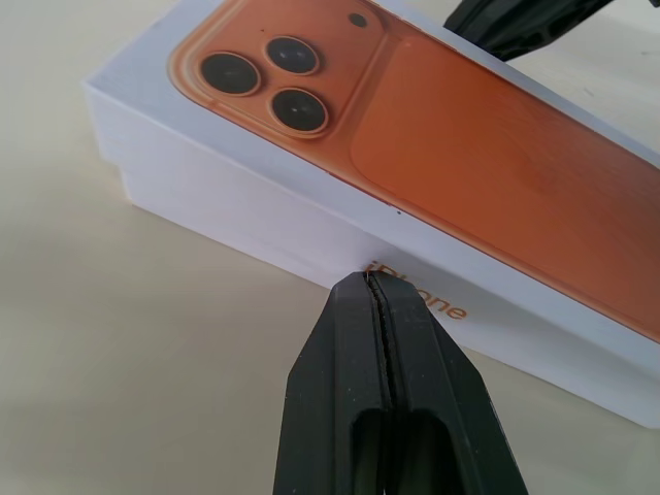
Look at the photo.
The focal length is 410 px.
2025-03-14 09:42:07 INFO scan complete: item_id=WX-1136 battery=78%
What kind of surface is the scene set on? Things are on a plain, pale, off-white surface.
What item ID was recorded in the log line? WX-1136
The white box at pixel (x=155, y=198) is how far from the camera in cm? I'd estimate 11 cm.
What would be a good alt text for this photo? A dark gripper reaches toward a white iPhone box with an orange phone pictured on its top.
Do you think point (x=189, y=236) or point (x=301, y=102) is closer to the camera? Pretty sure it's point (x=301, y=102).
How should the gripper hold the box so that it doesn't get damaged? Gently, by its sides, without crushing it
